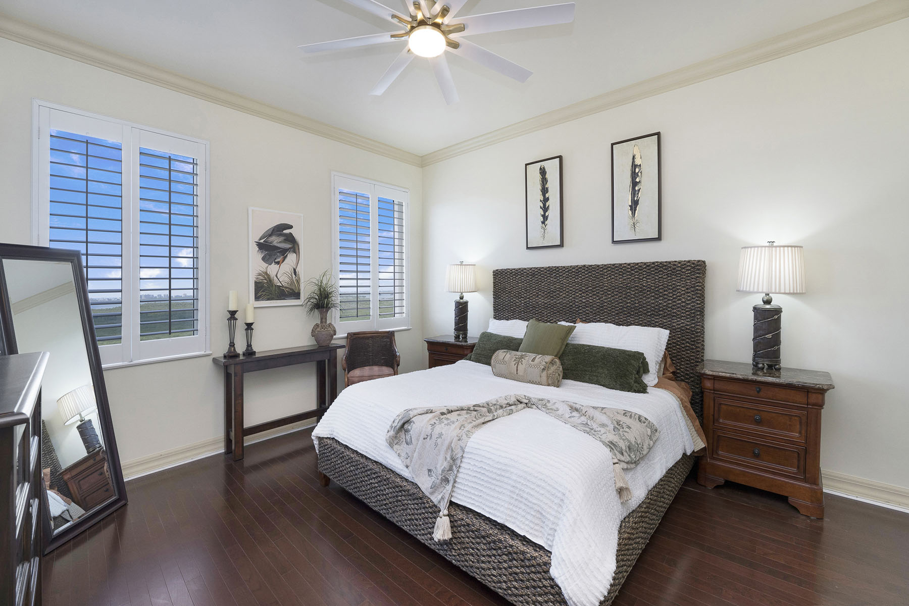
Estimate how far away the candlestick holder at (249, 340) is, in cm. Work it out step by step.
Endpoints: (250, 322), (249, 355)
Physical size: about 29.9 cm
Size in pixels = sqrt((250 - 249)^2 + (355 - 322)^2) = 33 px
Focal length: about 350 px
Depth = focal length * physical size / size in pixels = 350 * 29.9 / 33 = 317.1 cm
